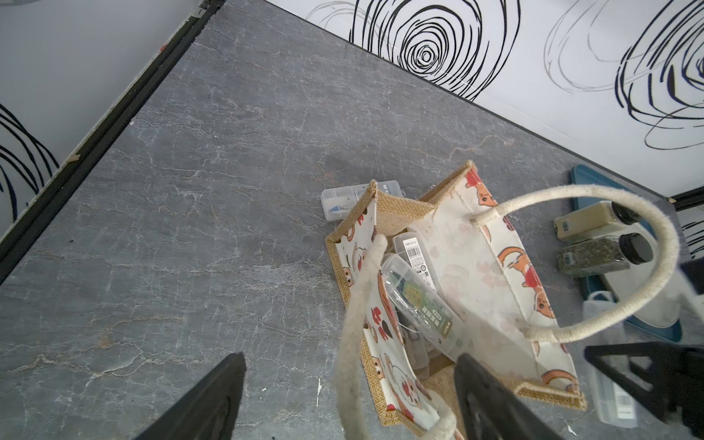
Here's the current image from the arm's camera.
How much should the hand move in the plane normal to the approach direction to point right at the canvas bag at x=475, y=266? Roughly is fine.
6 inches to the right; 3 inches down
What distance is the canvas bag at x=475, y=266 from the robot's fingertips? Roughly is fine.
9 inches
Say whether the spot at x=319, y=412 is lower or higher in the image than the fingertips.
lower
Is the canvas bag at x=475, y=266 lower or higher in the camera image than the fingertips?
higher
